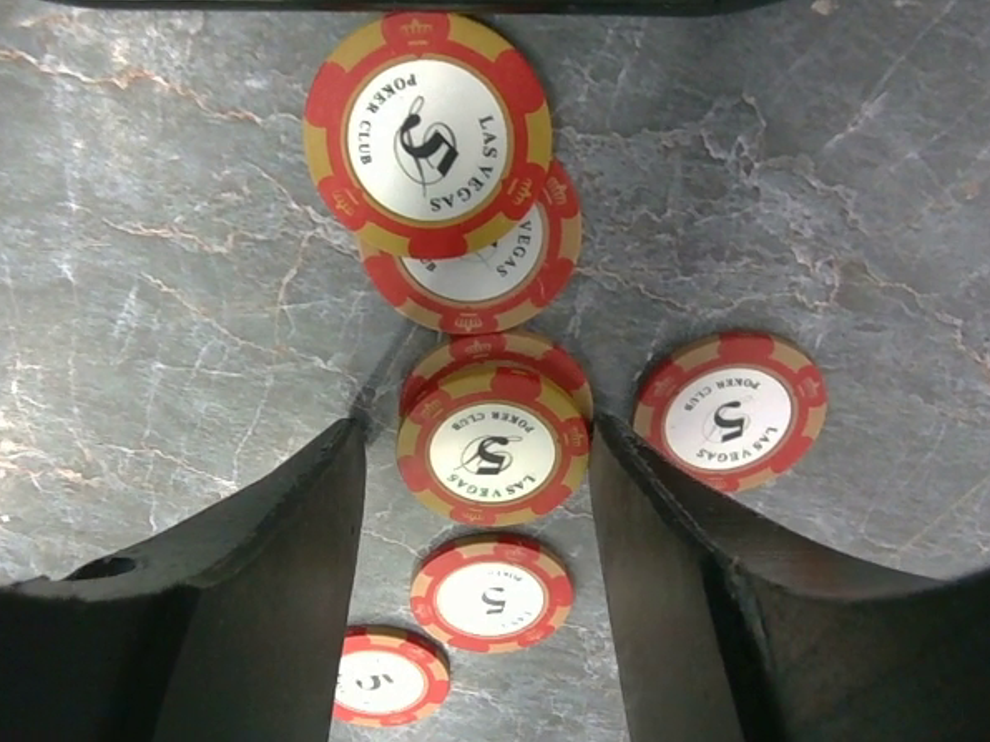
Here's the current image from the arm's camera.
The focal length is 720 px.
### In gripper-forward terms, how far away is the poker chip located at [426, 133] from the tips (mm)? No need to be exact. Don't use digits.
Eighteen millimetres

